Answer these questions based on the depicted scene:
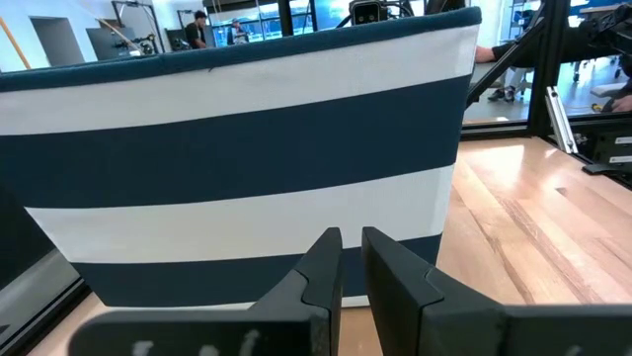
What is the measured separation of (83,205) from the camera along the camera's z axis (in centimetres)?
24.8

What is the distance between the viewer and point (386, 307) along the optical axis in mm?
80

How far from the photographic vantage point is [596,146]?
67.1cm

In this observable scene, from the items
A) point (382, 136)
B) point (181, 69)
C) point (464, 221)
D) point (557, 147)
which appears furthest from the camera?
point (557, 147)

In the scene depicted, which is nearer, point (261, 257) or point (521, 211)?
point (261, 257)

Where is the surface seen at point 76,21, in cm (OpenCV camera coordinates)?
(-262.7, -173.3, 343.2)

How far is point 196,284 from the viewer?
288 millimetres

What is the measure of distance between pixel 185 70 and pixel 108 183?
0.113 metres

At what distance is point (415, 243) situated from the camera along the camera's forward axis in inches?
10.18

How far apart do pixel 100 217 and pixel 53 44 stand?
14.584 ft

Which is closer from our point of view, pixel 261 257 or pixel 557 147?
pixel 261 257

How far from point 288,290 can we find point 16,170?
279mm

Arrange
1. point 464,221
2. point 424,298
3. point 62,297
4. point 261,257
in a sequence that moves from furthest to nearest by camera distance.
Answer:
point 464,221 > point 62,297 > point 261,257 > point 424,298

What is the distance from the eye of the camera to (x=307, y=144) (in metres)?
0.213

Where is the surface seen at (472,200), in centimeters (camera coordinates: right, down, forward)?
(23.3, 2.9, 48.2)

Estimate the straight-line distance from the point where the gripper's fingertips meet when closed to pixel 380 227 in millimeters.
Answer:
144

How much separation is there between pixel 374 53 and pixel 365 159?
0.069 meters

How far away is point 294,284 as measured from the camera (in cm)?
6.7

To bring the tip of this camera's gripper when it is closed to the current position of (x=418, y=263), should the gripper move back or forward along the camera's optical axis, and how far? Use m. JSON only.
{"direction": "back", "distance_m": 0.033}

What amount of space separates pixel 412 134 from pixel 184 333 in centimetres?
20.1

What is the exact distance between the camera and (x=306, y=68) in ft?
0.613

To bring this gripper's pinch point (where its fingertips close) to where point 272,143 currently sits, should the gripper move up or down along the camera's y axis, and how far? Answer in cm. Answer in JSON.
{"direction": "up", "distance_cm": 4.4}

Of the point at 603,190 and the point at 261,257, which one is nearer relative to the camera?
the point at 261,257

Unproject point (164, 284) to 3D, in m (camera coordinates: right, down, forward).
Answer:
(-0.141, 0.094, 0.290)

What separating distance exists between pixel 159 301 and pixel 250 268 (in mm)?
106

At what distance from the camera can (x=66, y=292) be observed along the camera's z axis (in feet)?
1.192

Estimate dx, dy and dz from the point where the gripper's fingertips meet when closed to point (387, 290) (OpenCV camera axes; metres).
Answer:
(0.007, 0.008, -0.031)
